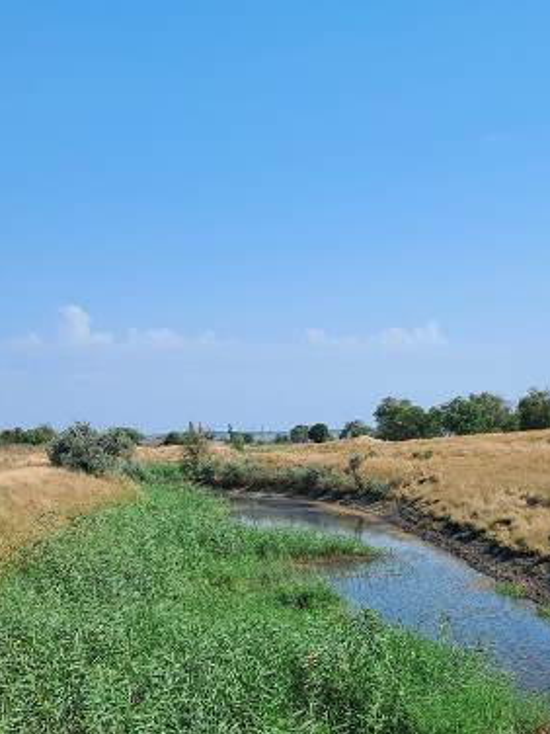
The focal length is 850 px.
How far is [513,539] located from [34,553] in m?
17.4

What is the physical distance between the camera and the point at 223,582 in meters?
21.7

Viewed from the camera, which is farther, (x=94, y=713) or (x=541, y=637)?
(x=541, y=637)

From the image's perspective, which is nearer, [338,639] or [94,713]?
[94,713]

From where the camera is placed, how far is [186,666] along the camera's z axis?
430 inches

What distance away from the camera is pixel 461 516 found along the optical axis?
122ft

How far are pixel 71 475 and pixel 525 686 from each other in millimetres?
36005

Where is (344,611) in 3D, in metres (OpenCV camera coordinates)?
(1.53, 5.47, 18.42)

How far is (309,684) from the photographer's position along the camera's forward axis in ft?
37.2

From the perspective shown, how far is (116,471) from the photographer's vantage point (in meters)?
54.5

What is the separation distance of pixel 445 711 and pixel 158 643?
4.32 m

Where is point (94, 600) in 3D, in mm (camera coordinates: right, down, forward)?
(-3277, 4259, 15285)

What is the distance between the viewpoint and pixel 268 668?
11499 mm

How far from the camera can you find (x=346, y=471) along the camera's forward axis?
61112 millimetres

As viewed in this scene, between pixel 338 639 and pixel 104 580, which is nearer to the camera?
pixel 338 639

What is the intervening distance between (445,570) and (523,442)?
46.6 metres

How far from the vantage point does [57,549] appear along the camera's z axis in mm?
20986

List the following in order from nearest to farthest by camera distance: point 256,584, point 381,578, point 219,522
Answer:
point 256,584, point 381,578, point 219,522

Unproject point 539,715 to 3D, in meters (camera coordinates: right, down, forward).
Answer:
(4.02, 5.30, 12.16)

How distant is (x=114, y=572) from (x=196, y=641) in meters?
6.32

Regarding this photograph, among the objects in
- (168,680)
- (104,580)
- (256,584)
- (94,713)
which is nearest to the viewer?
(94,713)

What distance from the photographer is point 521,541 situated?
2948 centimetres

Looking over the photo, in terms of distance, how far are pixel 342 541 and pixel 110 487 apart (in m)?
18.6
